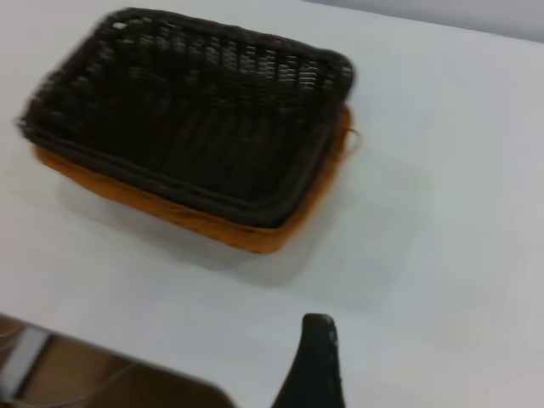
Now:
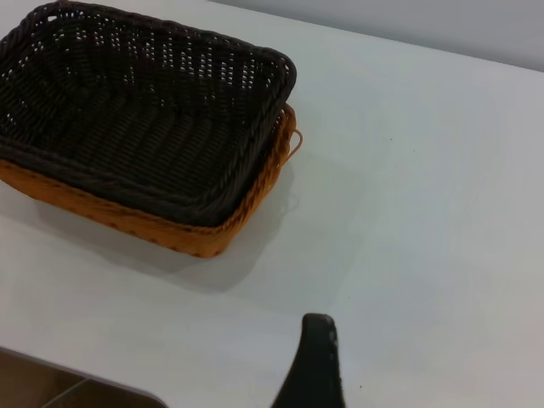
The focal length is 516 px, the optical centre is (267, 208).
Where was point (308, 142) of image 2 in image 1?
[367, 137]
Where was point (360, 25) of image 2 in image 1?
[418, 16]
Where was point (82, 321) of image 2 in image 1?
[152, 315]
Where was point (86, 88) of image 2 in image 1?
[149, 91]
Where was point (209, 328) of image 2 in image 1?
[270, 324]
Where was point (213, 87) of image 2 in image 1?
[273, 88]
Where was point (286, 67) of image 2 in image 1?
[348, 69]
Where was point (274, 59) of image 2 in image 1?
[335, 61]
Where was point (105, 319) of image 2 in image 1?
[173, 313]
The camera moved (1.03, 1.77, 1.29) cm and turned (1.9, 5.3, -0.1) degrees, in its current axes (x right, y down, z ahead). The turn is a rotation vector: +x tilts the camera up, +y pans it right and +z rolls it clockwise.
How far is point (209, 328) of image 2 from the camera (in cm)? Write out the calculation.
Same point in image 1: (270, 324)
Lens distortion: small
Corrected for the turn = (270, 324) rotated by (-1.9, -5.3, 0.1) degrees = (222, 343)
Parallax in y = 343 − 328 = 15 px
Pixels from centre = 343 − 208 = 135 px
Depth = (focal length × move down − pixels from centre × move ahead) / parallax = (516 × 1.77 − 135 × 1.29) / 15 = (913.32 − 174.15) / 15 = 739.17 / 15 = 49.3 cm
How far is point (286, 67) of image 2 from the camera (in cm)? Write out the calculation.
Same point in image 1: (348, 69)
Lens distortion: small
Corrected for the turn = (348, 69) rotated by (-1.9, -5.3, 0.1) degrees = (299, 89)
Parallax in y = 89 − 67 = 22 px
Pixels from centre = 89 − 208 = -119 px
Depth = (focal length × move down − pixels from centre × move ahead) / parallax = (516 × 1.77 − (-119) × 1.29) / 22 = (913.32 − (-153.51)) / 22 = 1066.83 / 22 = 48.5 cm
